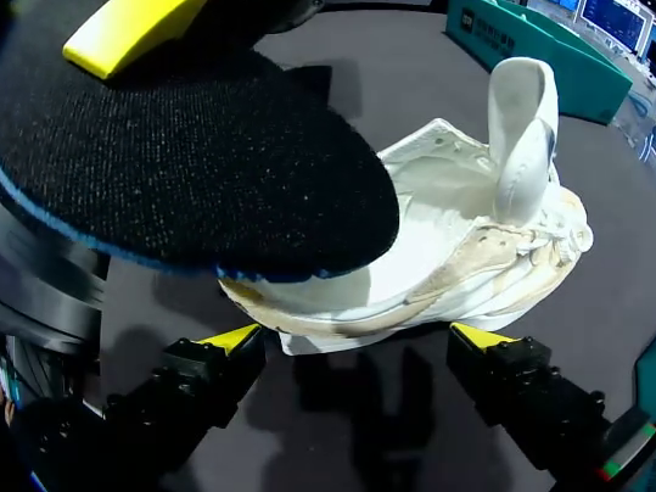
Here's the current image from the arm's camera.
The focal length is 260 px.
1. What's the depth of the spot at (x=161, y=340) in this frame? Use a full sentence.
Measured from the camera, the spot at (x=161, y=340) is 19.7 cm away.
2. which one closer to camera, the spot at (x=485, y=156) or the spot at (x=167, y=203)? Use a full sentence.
Looking at the spot at (x=485, y=156) and the spot at (x=167, y=203), what sits nearer the lens is the spot at (x=167, y=203).
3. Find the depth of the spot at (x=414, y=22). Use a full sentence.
The distance between the lens and the spot at (x=414, y=22) is 48.2 cm.
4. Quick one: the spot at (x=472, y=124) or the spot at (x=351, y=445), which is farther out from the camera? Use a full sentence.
In terms of distance to the camera, between the spot at (x=351, y=445) and the spot at (x=472, y=124) the larger belongs to the spot at (x=472, y=124).
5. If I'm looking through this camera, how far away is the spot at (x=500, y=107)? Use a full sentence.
Along the camera's viewing axis, the spot at (x=500, y=107) is 8.7 cm out.
